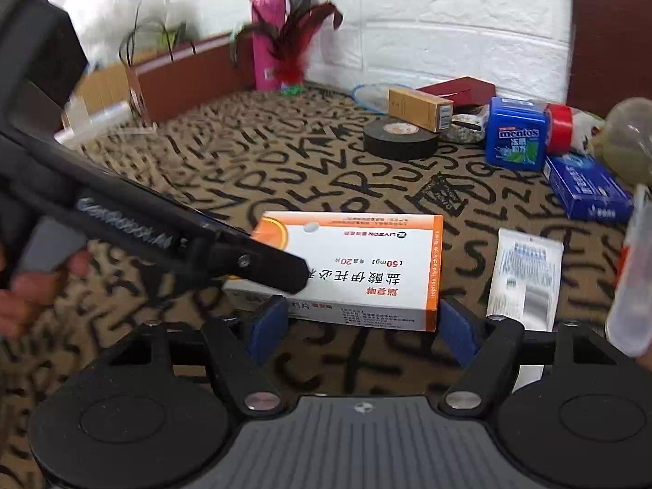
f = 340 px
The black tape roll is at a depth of 32 centimetres.
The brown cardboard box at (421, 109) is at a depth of 33 centimetres.
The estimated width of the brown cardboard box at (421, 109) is 3 centimetres.
